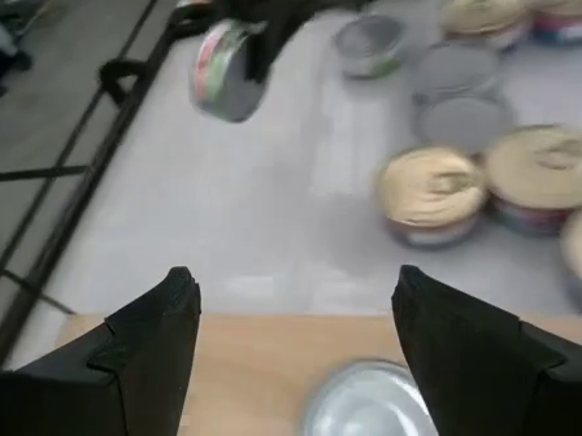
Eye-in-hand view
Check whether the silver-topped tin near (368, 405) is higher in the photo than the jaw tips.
No.

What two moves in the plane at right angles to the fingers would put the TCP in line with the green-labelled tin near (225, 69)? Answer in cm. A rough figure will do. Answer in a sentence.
Move the gripper 4 cm left and 5 cm up.

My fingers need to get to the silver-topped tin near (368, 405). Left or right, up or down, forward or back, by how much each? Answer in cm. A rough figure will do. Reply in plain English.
To get to the silver-topped tin near (368, 405): 5 cm right, 13 cm down and 10 cm forward.

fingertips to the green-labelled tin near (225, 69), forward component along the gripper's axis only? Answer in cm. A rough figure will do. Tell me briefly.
26 cm.

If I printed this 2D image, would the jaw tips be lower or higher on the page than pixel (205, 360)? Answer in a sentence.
The jaw tips are higher in the 2D image.

